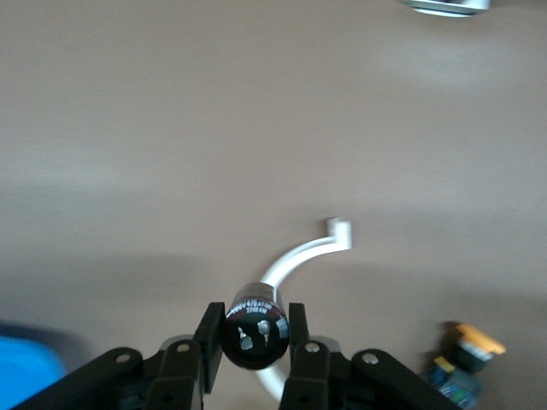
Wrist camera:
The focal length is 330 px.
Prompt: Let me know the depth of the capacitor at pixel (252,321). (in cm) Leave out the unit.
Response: 14.2

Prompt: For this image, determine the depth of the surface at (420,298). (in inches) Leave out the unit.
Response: 12.5

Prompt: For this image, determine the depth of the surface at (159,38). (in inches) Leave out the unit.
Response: 11.7

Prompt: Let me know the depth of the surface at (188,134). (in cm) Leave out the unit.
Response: 30.1

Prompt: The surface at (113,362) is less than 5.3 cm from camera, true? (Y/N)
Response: N.

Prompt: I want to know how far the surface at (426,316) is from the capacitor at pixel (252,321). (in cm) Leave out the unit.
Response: 24.1

